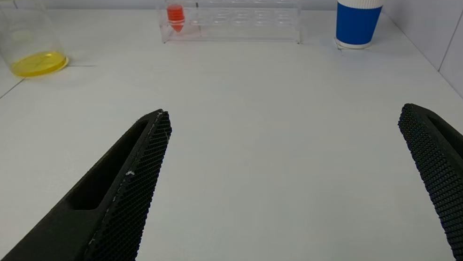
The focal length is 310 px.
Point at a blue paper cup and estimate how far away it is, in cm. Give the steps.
Pixel: (360, 4)
Edge pixels: (336, 13), (379, 15)
Span in pixels = √((379 − 336)² + (15 − 13)²) = 43 px
Real span ≈ 6.4 cm
Depth = focal length × real span / span in pixels = 310 × 6.4 / 43 = 46.1 cm
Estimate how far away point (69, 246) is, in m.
0.069
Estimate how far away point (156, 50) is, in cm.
50.0
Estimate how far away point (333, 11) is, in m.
0.651
